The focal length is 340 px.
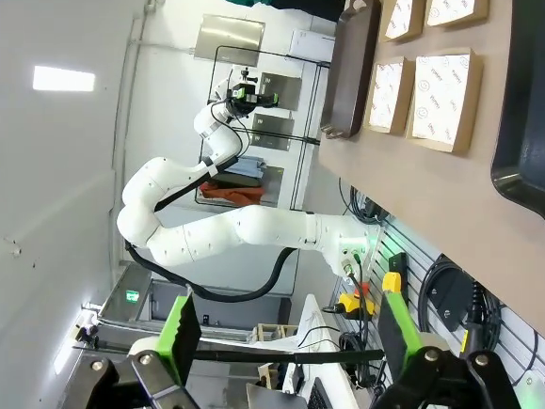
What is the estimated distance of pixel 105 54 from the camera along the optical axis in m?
3.054

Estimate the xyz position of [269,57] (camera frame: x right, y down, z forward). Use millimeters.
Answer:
(-46, -1856, 4050)

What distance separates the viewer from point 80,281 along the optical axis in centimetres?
326.9

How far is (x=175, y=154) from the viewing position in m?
4.176

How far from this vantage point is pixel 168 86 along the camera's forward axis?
13.191 ft

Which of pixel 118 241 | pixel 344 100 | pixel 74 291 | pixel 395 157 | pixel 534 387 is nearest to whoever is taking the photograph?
pixel 534 387

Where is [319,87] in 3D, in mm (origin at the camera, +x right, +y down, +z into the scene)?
(592, -1487, 4148)

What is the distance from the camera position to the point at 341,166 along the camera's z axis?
0.881 meters

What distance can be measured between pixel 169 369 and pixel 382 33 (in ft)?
2.556

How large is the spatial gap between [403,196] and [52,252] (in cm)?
302.0

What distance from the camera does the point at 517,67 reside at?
0.276m

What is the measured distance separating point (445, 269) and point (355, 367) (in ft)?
1.487

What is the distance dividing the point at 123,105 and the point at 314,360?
407.8 centimetres

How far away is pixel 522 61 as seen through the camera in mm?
272

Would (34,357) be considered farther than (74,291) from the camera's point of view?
No

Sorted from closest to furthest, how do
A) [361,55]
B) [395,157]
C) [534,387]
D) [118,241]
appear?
1. [534,387]
2. [395,157]
3. [361,55]
4. [118,241]

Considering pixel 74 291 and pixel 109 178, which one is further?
pixel 109 178

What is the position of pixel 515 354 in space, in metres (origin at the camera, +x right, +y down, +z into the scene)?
(0.354, 0.222, 0.375)

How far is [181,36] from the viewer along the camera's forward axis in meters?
3.925

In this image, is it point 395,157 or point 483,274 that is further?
point 395,157

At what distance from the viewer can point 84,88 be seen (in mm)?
2774

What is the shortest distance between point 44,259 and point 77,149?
109.5cm

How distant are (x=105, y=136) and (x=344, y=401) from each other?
145.68 inches
